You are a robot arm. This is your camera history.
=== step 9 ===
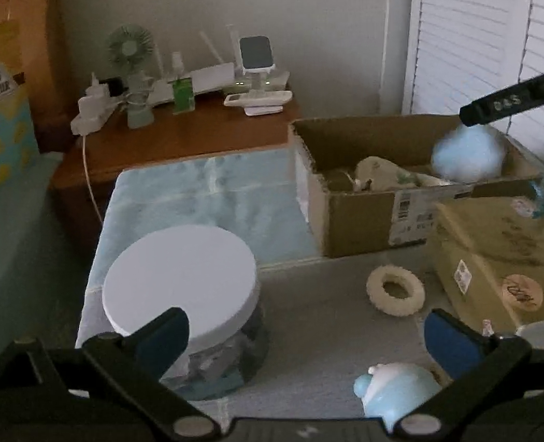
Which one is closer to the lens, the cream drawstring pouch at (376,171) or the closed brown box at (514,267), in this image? closed brown box
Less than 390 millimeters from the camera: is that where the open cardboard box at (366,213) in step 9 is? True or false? True
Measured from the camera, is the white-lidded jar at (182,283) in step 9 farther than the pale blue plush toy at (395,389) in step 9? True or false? True
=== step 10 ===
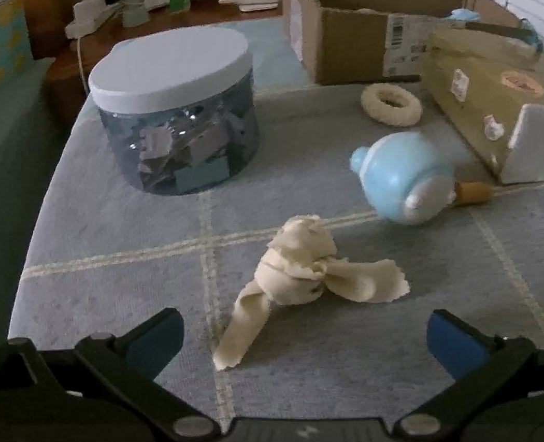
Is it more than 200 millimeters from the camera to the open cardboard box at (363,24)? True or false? True
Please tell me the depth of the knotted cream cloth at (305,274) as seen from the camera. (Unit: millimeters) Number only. 141
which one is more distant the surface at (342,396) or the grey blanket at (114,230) grey blanket at (114,230)
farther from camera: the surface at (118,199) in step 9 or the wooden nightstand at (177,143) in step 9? wooden nightstand at (177,143) in step 9
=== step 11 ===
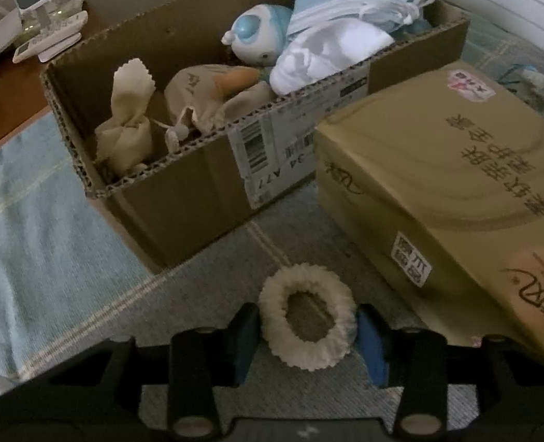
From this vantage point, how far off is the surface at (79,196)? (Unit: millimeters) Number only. 223
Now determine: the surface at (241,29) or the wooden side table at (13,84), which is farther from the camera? wooden side table at (13,84)
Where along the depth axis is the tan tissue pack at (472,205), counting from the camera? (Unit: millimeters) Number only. 116
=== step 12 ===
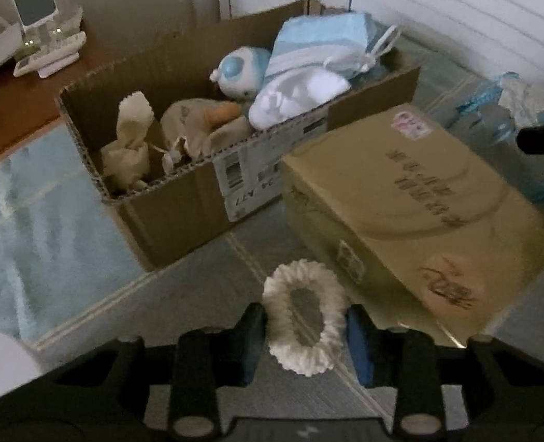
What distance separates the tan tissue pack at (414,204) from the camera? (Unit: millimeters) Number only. 167
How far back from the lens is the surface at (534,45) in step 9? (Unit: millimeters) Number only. 423
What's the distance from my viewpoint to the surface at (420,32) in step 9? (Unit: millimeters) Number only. 823
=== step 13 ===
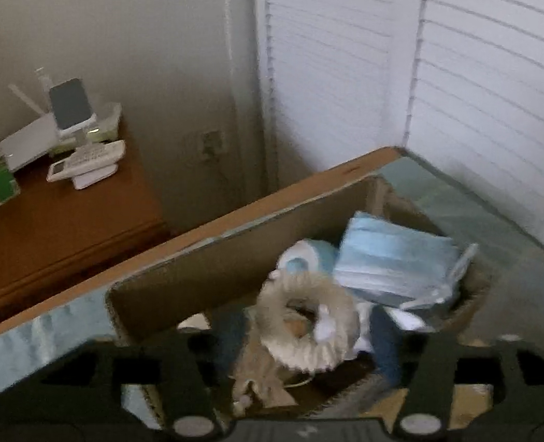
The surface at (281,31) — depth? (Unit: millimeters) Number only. 696
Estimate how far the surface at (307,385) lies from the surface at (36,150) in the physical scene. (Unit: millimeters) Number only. 602
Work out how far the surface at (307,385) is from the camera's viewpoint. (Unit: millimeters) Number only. 236
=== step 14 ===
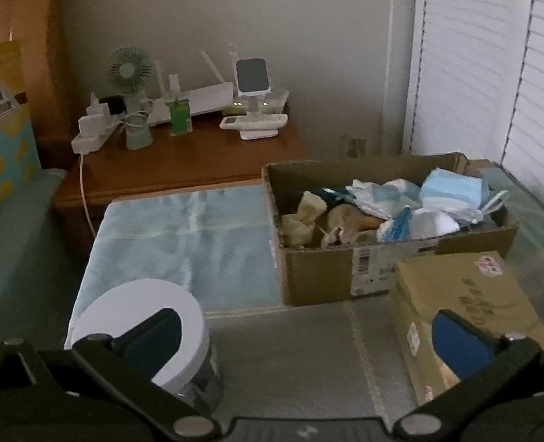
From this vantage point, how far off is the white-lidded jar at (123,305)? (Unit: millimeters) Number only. 252
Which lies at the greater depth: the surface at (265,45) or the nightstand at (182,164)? surface at (265,45)
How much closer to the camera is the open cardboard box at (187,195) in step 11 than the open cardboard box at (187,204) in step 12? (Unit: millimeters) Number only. 44
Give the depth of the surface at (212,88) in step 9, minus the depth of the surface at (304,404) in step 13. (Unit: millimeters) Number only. 573
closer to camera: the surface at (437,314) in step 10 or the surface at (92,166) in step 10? surface at (437,314) in step 10
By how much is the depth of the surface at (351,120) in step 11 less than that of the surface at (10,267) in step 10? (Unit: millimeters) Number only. 319
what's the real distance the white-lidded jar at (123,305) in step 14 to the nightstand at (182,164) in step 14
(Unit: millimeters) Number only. 457
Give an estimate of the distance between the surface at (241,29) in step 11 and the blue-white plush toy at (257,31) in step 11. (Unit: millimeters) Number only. 11
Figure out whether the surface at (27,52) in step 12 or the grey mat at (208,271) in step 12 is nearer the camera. grey mat at (208,271) in step 12
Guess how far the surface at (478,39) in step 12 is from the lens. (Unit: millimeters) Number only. 327
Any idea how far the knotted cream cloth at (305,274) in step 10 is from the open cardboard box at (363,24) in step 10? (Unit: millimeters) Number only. 217
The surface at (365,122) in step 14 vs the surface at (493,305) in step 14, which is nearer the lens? surface at (493,305) in step 14
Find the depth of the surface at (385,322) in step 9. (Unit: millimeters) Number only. 264
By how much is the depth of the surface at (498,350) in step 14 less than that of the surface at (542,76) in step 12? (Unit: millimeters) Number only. 199
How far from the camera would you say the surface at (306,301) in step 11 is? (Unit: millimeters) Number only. 164
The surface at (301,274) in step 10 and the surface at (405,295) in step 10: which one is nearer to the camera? surface at (301,274) in step 10
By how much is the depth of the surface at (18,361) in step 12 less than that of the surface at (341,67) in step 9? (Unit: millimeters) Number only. 823
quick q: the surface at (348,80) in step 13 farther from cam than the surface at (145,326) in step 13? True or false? True
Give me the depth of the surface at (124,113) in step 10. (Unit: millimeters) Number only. 180
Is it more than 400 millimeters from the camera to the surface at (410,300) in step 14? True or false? False
